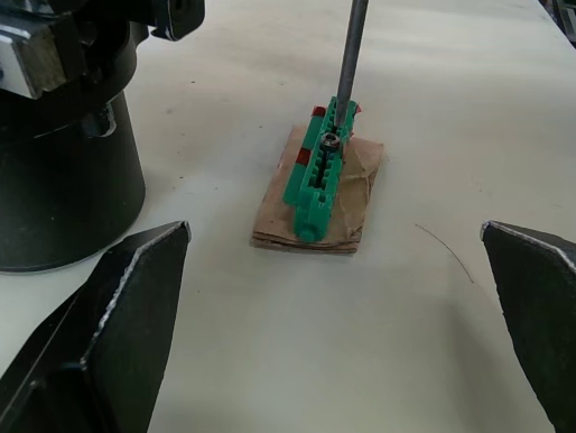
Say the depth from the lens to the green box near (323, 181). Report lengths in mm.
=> 112 mm
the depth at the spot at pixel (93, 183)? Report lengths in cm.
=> 10.0 cm
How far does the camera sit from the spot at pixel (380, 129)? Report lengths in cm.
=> 15.1 cm
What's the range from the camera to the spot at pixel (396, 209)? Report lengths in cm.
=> 12.4 cm
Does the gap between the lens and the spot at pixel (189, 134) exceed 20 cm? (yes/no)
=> no
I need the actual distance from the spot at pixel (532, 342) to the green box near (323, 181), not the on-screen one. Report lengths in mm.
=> 58 mm
